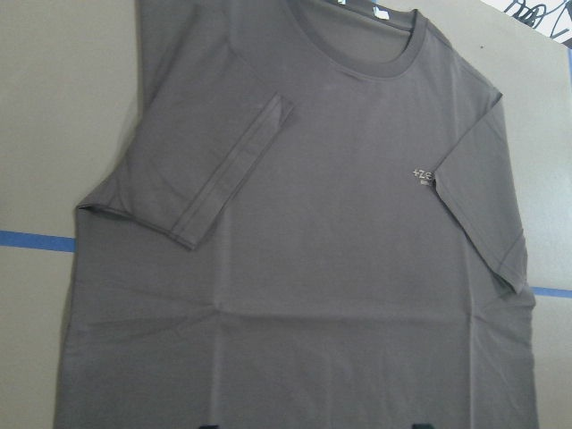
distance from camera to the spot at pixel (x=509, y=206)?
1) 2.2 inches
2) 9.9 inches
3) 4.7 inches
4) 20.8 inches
4
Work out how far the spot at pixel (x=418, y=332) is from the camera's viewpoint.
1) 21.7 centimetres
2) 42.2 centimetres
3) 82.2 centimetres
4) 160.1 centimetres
2
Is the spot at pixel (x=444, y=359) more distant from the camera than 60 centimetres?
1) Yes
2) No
2
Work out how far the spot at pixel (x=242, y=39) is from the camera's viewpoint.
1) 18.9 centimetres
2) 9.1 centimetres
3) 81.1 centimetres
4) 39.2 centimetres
4
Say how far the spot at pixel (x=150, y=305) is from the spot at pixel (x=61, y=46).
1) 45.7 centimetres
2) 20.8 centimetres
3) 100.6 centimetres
2
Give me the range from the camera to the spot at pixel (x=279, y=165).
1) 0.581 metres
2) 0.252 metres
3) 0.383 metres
3
